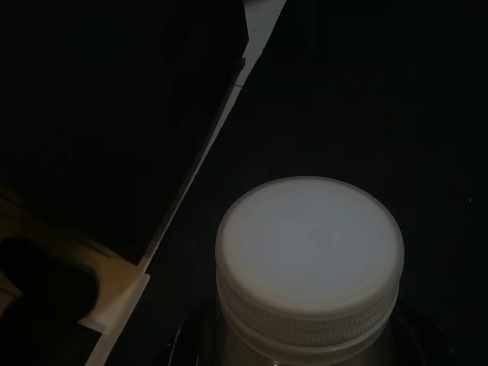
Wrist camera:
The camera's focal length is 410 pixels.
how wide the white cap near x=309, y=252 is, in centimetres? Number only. 3.3
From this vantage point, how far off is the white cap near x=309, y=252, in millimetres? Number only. 71
